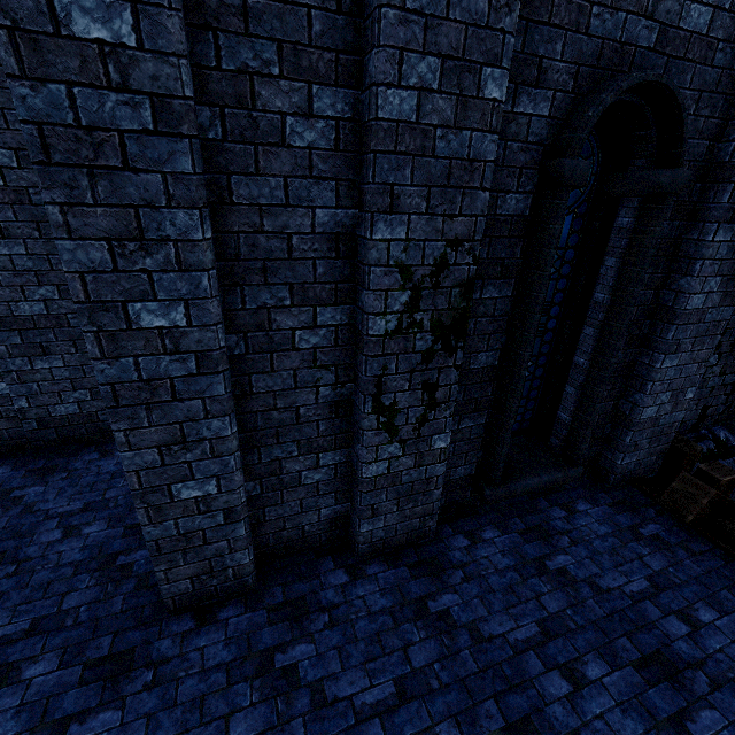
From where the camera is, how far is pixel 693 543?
177 inches

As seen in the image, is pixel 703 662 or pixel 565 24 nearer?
pixel 565 24

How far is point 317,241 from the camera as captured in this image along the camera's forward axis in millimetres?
2842

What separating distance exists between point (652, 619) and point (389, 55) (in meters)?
5.35

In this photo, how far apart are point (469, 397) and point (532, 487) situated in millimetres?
1607

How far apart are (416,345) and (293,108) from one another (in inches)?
76.0

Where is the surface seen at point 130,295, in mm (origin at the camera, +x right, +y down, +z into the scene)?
(-1495, -452, 2316)

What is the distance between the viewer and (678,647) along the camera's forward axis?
342cm

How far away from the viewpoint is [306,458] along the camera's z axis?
144 inches

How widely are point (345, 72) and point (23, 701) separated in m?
5.25

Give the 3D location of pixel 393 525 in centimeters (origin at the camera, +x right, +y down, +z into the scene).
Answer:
(29, 174, 406)

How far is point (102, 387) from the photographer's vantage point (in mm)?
2482

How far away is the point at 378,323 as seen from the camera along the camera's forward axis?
9.77ft

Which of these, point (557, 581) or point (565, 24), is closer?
point (565, 24)

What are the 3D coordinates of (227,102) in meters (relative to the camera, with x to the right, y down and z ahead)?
(-0.88, -1.67, 2.32)

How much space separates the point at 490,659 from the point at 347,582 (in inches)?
58.1

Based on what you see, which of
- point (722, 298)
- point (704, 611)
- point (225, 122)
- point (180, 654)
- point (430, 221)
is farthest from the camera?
point (722, 298)

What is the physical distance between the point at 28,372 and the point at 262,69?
536 centimetres

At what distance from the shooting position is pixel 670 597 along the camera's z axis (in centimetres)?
385

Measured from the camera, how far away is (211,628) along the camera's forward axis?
3.40 metres

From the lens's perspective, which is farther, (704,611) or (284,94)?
(704,611)

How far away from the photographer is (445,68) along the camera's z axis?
2385 millimetres

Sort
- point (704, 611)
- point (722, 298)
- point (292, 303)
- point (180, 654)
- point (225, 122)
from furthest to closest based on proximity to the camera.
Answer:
point (722, 298) → point (704, 611) → point (180, 654) → point (292, 303) → point (225, 122)
